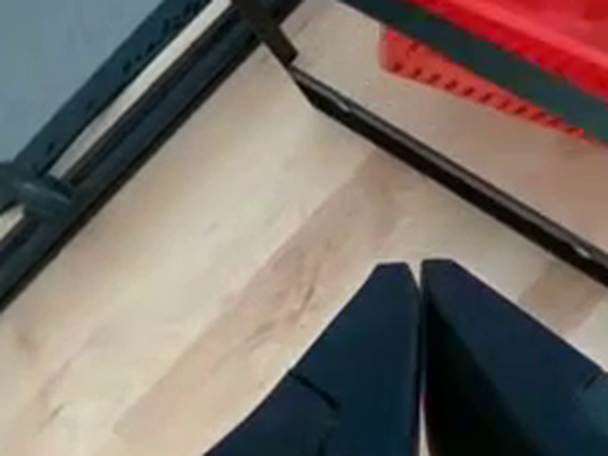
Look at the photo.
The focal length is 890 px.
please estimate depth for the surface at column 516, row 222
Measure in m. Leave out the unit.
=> 0.401
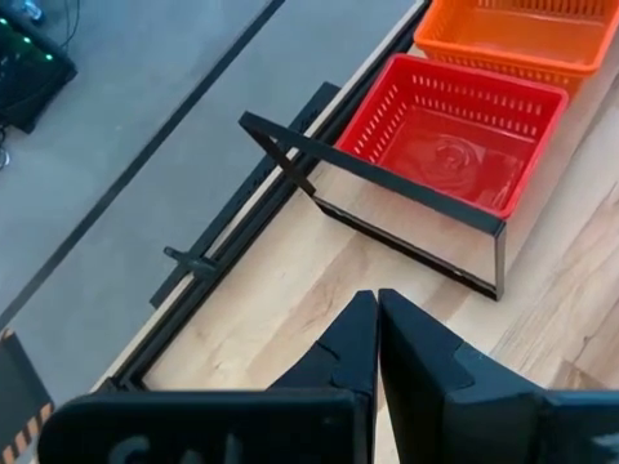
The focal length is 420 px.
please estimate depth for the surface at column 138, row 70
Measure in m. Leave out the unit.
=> 2.218
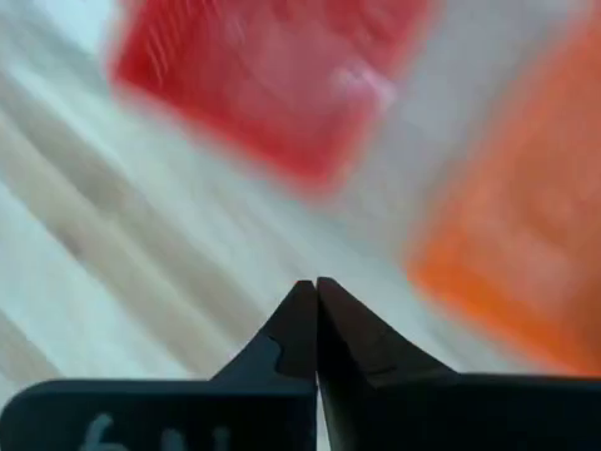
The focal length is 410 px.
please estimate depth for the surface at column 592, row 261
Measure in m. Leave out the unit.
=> 0.261
